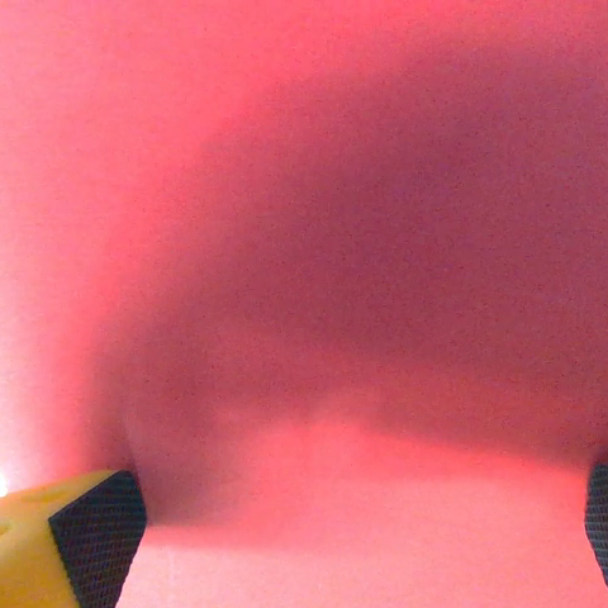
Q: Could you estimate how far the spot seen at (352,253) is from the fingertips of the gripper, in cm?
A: about 4.5 cm
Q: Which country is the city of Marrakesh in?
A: Morocco
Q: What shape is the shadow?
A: It is a broad, curved arch with blurry edges.
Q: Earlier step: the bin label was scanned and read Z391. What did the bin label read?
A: The bin label read Z391.
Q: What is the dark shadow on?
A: On a plain pinkish-red surface.
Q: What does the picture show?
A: A plain pinkish-red surface with a large soft shadow across it, and gripper fingers with black textured tips at the lower left and right edges.
